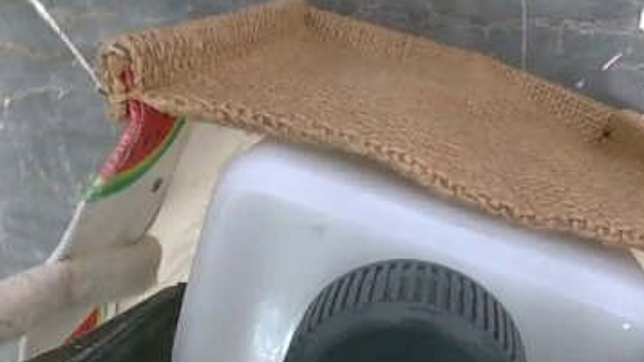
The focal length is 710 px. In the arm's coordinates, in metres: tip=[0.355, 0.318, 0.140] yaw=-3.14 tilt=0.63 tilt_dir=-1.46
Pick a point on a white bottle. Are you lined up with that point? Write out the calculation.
White bottle: pixel (362, 303)
Spot straight below the gripper: (396, 311)
Gap right in the picture ≈ 0.000 m
Gap up in the picture ≈ 0.022 m
Picture right, in the arm's axes = (cos(yaw), sin(yaw)) = (cos(-3.14), sin(-3.14)) = (-1.000, -0.002)
Picture up, in the arm's axes = (-sin(yaw), cos(yaw)) = (0.002, -1.000)
Move = gap right × picture right + gap up × picture up = 0.000 × (-1.000, -0.002) + 0.022 × (0.002, -1.000) = (0.000, -0.022) m
Target = tip + move = (0.355, 0.318) + (0.000, -0.022) = (0.355, 0.296) m
Length of the move = √(0.000² + (-0.022)²) = 0.022 m
Lined up (within 0.02 m)? 0.022 ≥ 0.02, so no
